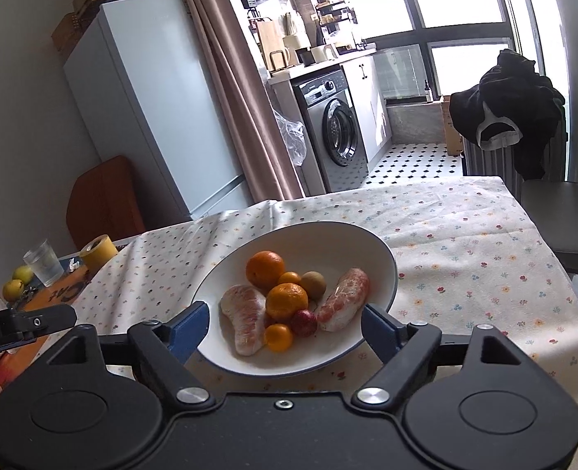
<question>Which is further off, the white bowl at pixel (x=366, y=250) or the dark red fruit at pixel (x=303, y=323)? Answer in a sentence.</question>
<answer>Seen from the camera, of the white bowl at pixel (x=366, y=250) and the dark red fruit at pixel (x=303, y=323) the further one is the white bowl.</answer>
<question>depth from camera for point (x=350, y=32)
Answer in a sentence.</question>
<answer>In this image, the depth of point (x=350, y=32) is roughly 216.4 cm.</answer>
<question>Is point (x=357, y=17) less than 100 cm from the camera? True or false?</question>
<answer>false</answer>
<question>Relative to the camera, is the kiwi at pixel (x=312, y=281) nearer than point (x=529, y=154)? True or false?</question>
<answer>true</answer>
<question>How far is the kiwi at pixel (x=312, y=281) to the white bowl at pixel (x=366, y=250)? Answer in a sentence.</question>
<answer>A string stretched from the kiwi at pixel (x=312, y=281) to the white bowl at pixel (x=366, y=250) would measure 6.3 cm.</answer>
